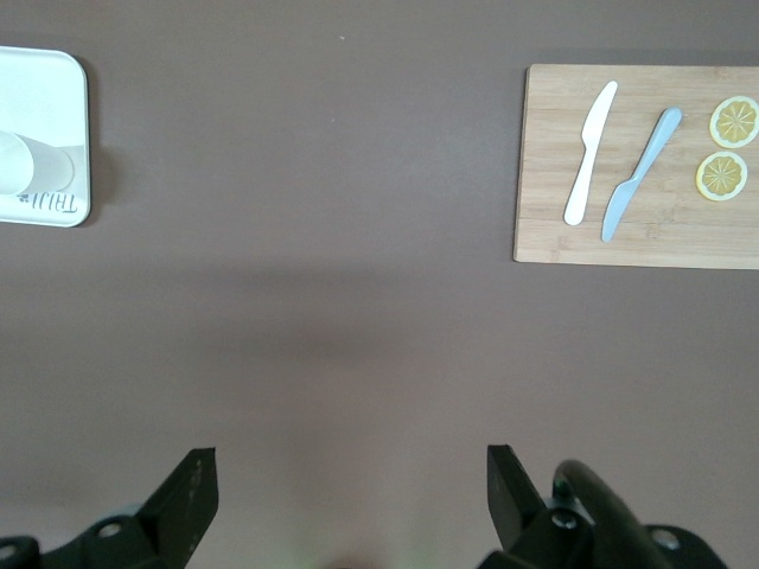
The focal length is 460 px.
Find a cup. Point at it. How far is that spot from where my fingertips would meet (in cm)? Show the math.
Where the fingertips would meet: pixel (351, 453), depth: about 16.4 cm
Cup: pixel (18, 164), depth: about 54.7 cm
Ahead = object depth - fingertip depth = 54.7 - 16.4 = 38.3 cm
Right of the fingertips: about -42.7 cm
Down from the fingertips: about -20.7 cm
Distance = sqrt(ahead^2 + right^2 + down^2) = sqrt(38.3^2 + (-42.7)^2 + (-20.7)^2) = 61.0 cm
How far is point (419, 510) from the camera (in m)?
0.67
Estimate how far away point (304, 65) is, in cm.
57.2
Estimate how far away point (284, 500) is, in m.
0.68
